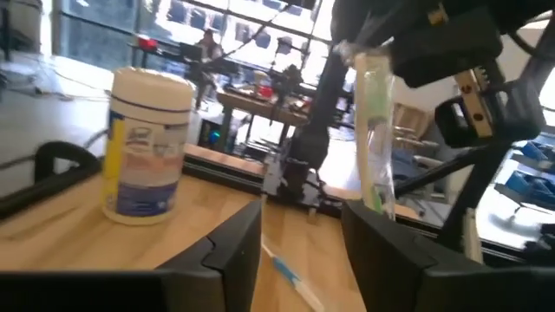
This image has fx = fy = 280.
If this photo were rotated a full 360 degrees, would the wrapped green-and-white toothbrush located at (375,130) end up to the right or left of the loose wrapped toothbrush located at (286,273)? right
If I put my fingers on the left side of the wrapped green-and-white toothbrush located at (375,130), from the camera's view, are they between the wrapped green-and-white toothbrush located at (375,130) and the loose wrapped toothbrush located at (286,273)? yes
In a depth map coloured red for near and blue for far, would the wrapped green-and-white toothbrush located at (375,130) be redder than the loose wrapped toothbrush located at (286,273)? yes
